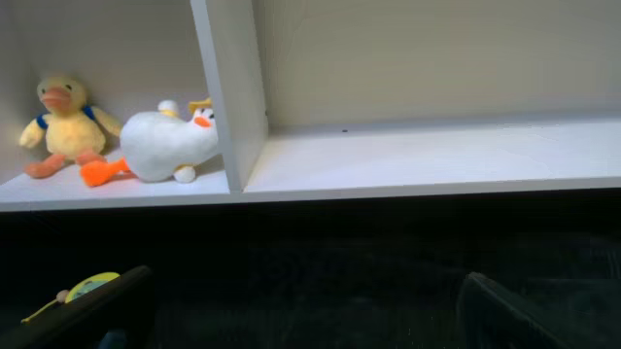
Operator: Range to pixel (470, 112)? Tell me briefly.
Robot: Looks like 456 mm.
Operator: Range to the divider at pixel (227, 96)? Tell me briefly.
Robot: Looks like 297 mm.
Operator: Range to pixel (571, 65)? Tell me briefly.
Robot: Looks like 424 mm.
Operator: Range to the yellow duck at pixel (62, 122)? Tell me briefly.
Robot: Looks like 402 mm.
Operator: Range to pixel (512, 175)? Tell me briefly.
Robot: Looks like 307 mm.
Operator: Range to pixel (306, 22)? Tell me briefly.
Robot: Looks like 412 mm.
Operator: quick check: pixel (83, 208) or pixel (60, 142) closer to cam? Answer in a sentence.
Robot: The nearer one is pixel (83, 208).
